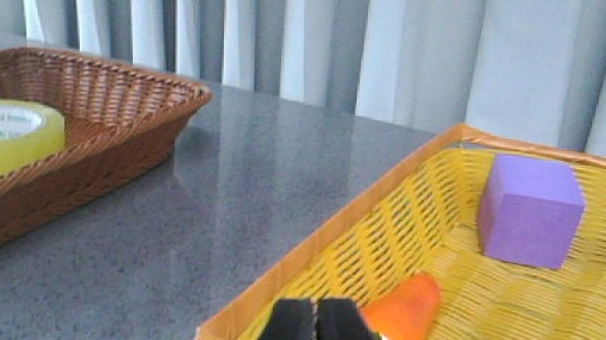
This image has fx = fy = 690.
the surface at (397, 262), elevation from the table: 28 millimeters
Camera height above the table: 271 millimeters
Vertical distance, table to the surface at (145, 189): 0 millimeters
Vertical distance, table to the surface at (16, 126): 37 millimeters
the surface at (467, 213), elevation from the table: 16 millimeters
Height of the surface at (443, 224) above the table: 20 millimeters
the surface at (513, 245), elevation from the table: 24 millimeters
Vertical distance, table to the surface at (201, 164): 0 millimeters
